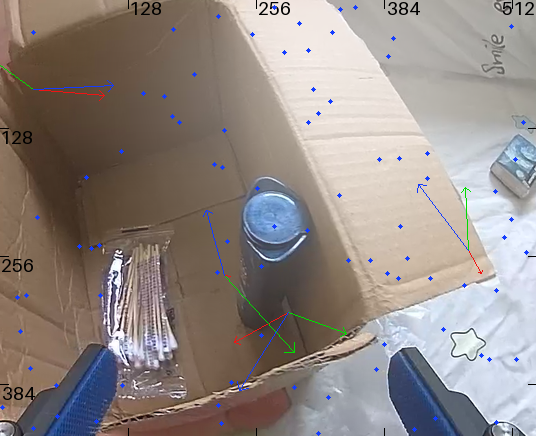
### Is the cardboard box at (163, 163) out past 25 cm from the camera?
Yes

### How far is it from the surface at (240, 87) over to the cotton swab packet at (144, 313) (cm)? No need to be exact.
18

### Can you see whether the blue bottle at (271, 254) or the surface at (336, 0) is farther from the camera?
surface at (336, 0)

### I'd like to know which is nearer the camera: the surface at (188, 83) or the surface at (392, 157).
surface at (392, 157)

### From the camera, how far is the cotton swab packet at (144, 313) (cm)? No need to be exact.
28

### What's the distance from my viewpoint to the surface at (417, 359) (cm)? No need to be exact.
10

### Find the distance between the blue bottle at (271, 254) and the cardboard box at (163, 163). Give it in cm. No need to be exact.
22

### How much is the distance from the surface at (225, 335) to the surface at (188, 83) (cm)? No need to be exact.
20

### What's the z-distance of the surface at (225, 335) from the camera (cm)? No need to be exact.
29

